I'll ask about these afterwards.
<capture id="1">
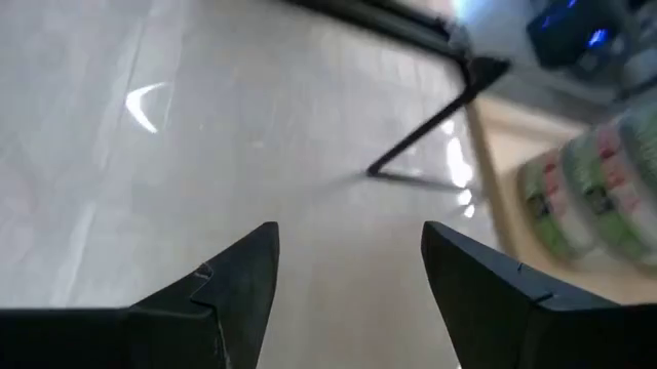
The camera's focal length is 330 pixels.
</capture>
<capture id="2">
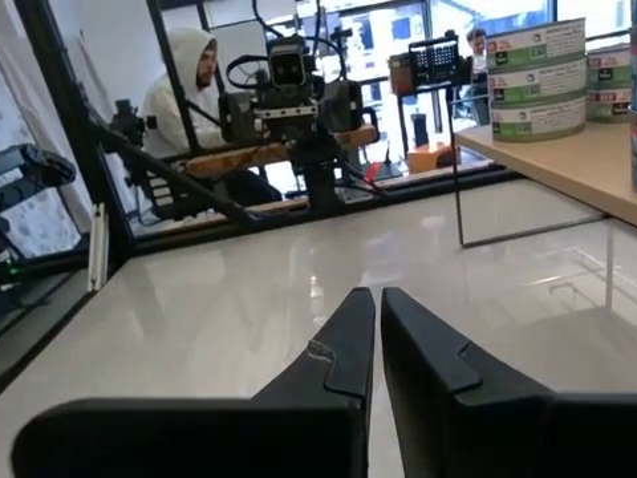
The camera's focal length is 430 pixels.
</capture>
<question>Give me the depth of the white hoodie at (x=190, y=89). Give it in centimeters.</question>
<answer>Around 228.9 centimeters.</answer>
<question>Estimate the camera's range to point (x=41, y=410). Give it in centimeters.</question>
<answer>Its depth is about 39.9 centimeters.</answer>
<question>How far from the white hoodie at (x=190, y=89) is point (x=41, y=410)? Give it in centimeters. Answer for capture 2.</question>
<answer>Around 215.0 centimeters, point to point.</answer>
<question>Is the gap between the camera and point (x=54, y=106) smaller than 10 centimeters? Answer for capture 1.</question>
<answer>No</answer>
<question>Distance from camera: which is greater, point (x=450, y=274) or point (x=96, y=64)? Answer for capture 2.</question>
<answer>The farther one is point (x=96, y=64).</answer>
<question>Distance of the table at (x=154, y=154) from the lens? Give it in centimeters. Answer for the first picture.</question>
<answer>Depth: 27.5 centimeters.</answer>
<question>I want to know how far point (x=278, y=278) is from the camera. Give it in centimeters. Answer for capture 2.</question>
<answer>Around 55.8 centimeters.</answer>
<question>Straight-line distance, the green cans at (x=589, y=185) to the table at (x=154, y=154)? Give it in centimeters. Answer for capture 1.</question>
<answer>It's about 30.1 centimeters.</answer>
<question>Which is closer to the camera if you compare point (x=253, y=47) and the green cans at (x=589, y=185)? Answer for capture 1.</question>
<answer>The closer one is the green cans at (x=589, y=185).</answer>
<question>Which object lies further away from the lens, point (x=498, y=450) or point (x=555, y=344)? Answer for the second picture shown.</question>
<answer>Point (x=555, y=344).</answer>
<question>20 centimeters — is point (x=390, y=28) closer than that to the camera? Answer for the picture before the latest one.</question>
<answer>No</answer>
